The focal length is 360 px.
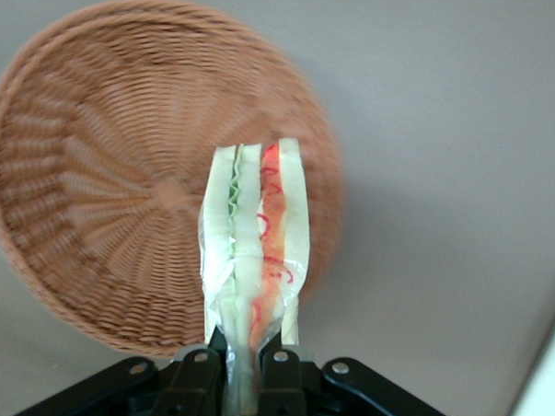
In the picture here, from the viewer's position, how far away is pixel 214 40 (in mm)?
269

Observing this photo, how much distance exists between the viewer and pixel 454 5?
28.7 cm

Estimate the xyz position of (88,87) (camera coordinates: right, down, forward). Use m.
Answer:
(-0.165, -0.105, 0.313)

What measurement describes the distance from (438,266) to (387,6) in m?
0.232

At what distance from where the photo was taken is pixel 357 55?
0.987ft

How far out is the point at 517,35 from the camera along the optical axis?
0.288m

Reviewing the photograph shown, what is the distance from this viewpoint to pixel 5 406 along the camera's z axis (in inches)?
16.49

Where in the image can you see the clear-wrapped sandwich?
(256, 237)

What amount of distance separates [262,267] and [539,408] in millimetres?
384

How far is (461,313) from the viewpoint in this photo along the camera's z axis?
1.132 feet

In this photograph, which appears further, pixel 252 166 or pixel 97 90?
pixel 97 90

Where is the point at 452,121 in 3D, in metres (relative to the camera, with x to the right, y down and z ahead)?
(0.150, -0.075, 0.306)

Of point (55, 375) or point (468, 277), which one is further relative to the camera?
point (55, 375)

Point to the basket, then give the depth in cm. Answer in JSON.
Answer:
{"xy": [102, 172], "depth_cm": 33.1}

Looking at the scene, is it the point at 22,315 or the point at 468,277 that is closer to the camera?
the point at 468,277

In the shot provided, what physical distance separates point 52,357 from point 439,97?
482mm

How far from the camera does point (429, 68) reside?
0.298 m

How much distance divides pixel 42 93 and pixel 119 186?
3.74 inches

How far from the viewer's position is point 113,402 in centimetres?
9.6
